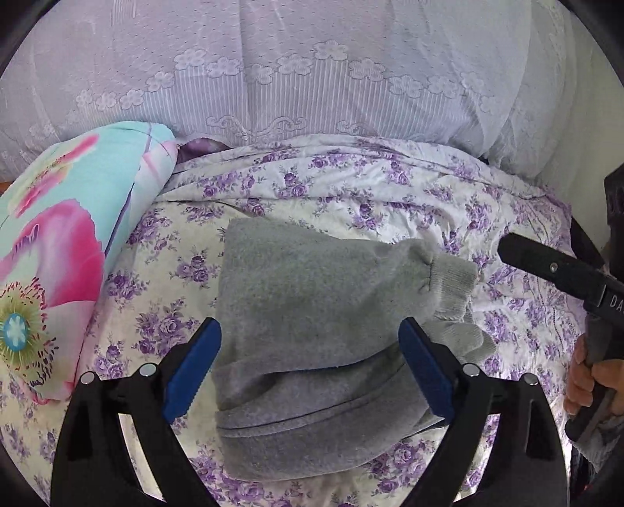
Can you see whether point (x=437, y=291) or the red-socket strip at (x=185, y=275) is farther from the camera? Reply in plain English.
I don't see a red-socket strip.
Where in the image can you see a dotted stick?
I can't tell, because I don't see any dotted stick.
